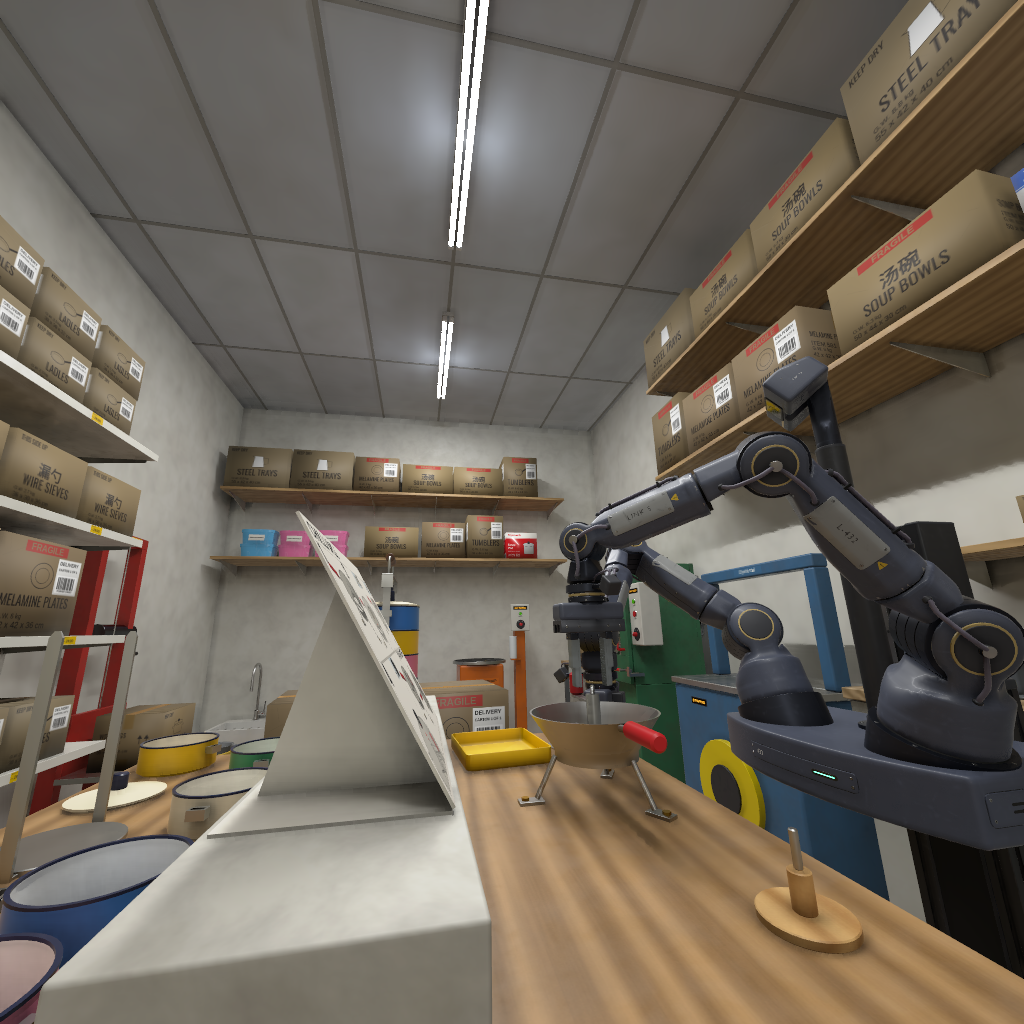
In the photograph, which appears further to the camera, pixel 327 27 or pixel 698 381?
pixel 698 381

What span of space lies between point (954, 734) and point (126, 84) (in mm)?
3429

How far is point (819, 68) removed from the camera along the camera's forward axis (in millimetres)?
1978

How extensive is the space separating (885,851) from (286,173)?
12.445 feet

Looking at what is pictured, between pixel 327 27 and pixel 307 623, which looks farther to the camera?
pixel 307 623

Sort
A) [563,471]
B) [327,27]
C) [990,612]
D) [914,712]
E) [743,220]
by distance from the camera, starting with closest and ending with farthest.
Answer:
[990,612]
[914,712]
[327,27]
[743,220]
[563,471]

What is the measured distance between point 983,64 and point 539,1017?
241.6 cm

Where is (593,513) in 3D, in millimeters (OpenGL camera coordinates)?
(962, -18, -5329)

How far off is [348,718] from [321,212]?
9.961ft

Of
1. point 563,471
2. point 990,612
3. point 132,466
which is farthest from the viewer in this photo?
point 563,471

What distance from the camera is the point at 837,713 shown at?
3.095 ft

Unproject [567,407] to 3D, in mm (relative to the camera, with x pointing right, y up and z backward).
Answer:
(612, 1153, -4979)

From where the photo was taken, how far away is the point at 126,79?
196.4 centimetres

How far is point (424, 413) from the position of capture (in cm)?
504.6

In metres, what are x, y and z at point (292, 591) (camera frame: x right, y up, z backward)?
(-2.178, -0.789, -4.481)

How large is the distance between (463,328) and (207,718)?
411.7 cm

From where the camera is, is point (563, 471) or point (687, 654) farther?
point (563, 471)

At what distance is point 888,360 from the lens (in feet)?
5.602

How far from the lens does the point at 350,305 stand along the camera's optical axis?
3.352m

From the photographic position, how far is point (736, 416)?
91.23 inches

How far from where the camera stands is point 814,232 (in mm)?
1918

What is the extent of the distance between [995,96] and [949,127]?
0.109 meters

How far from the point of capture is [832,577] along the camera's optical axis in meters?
2.257
